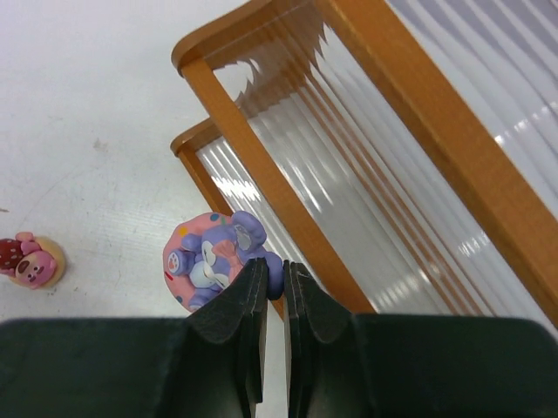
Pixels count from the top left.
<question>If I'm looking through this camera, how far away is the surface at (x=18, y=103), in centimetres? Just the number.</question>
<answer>41.2</answer>
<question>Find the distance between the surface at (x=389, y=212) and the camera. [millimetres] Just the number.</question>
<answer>400</answer>
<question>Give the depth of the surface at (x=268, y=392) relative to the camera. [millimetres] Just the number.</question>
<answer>368</answer>
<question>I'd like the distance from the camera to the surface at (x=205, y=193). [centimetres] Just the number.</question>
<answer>37.7</answer>
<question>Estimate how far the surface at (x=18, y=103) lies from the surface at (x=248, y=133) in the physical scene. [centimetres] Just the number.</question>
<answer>34.2</answer>
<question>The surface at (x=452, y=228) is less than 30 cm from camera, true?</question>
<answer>no</answer>
